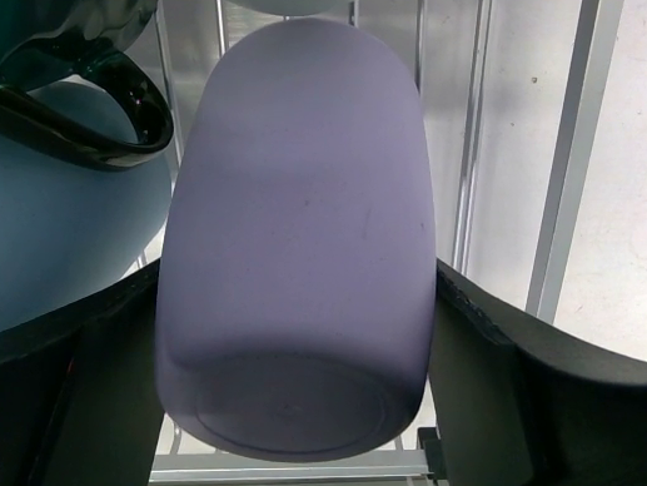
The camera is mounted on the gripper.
From this camera angle, which side of the dark green mug should you avoid searching to find the lavender cup seen at (x=299, y=239): left or right? -> Left.
If you traced a finger across the picture starting from its left side, would it hit the dark green mug after the lavender cup seen at (x=299, y=239)? -> No.
Of the gripper's left or right sides in the wrist camera view, which one lacks the blue cup seen at (x=24, y=227)? -> Right.
